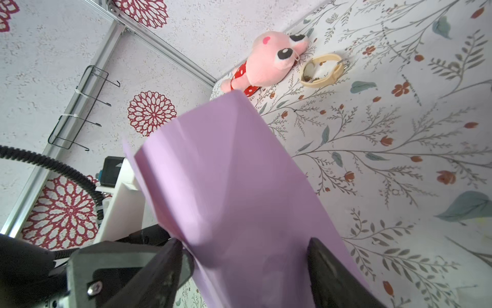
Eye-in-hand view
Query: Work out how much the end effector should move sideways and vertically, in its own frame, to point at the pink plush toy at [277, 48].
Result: right 6.5cm, up 10.1cm
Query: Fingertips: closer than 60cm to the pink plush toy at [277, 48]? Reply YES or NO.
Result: YES
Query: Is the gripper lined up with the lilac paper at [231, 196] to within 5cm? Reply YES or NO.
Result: YES
